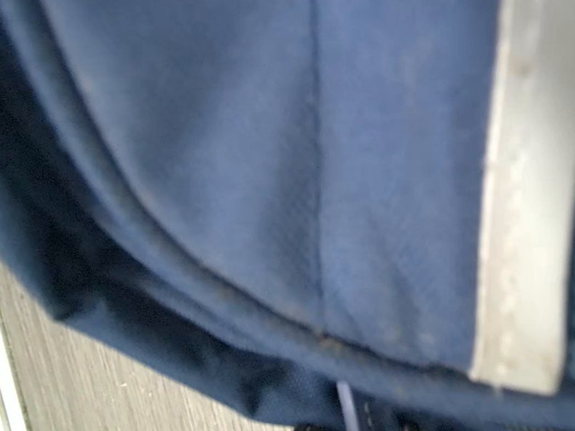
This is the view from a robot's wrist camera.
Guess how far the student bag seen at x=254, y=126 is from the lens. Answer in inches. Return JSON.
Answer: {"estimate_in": 2.1}
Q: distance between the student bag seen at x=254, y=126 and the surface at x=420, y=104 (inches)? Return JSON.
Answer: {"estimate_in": 0.9}
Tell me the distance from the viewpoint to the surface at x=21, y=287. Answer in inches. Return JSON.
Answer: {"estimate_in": 8.4}
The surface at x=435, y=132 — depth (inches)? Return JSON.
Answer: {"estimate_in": 1.8}
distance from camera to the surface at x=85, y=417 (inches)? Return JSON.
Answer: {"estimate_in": 7.8}
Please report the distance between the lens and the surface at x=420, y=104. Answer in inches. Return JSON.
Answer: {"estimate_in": 1.8}
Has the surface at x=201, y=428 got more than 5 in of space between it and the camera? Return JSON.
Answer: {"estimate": true}
